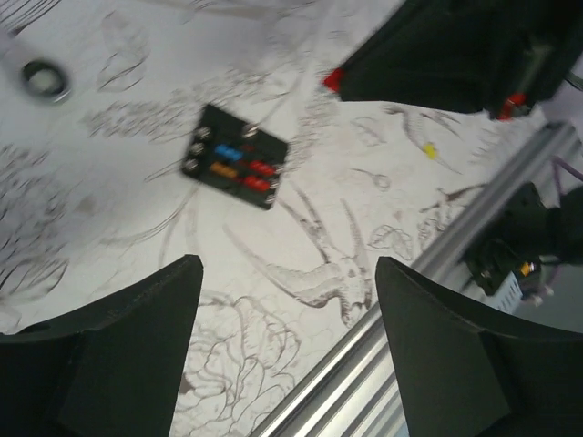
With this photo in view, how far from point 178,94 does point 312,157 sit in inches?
5.41

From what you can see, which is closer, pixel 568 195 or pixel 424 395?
pixel 424 395

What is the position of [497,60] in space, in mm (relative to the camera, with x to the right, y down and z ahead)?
(95, -74, 163)

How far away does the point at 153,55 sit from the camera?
0.295 m

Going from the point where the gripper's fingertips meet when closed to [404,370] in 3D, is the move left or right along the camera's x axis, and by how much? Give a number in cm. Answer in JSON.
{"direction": "right", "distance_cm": 4.3}

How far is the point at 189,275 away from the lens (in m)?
0.131

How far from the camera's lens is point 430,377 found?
0.094 meters

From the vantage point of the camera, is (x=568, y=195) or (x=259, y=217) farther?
(x=568, y=195)

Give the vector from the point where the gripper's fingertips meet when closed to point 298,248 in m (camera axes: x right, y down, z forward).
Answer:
(0.012, 0.009, 0.189)

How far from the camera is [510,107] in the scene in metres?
0.176

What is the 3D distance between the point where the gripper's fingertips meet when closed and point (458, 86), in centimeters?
13.5

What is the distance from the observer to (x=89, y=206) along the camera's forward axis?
10.23 inches

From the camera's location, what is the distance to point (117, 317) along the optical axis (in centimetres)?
8.1

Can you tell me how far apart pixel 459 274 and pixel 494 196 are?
0.437 feet

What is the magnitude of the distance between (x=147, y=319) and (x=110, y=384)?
21 millimetres

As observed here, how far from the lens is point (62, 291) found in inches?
9.67

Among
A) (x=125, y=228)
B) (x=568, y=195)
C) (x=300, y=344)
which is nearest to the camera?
(x=125, y=228)

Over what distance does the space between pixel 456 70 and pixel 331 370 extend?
0.913 feet

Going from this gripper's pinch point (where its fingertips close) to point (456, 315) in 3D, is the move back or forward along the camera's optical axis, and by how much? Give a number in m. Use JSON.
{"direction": "back", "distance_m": 0.066}

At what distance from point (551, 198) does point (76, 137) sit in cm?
65.1

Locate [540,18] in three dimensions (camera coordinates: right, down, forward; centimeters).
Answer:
(10.2, -8.3, 14.5)

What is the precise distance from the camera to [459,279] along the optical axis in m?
0.444

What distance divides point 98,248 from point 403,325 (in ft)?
0.751

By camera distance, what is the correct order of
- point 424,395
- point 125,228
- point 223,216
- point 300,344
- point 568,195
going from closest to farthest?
point 424,395, point 125,228, point 223,216, point 300,344, point 568,195

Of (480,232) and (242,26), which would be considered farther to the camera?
(480,232)

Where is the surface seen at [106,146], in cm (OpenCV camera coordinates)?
(-14.2, -5.6, 27.0)

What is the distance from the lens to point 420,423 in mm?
101
